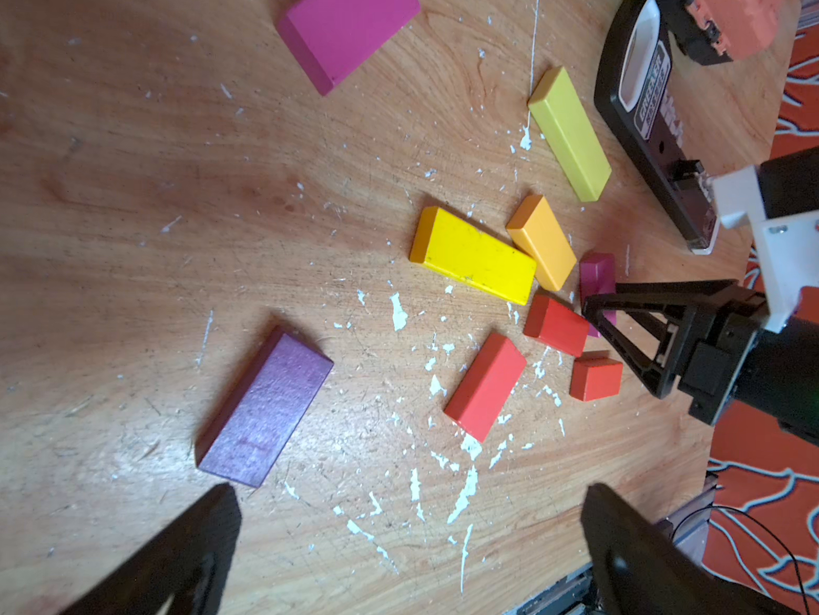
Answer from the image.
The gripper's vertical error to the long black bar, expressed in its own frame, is seven centimetres up.
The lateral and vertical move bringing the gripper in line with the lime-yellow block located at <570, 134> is eleven centimetres right and seven centimetres up.
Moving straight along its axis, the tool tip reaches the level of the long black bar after twenty-six centimetres.
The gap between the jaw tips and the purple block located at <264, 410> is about eight centimetres.
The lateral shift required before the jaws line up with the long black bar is twenty centimetres right.
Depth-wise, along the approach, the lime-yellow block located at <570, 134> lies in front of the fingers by twenty centimetres.
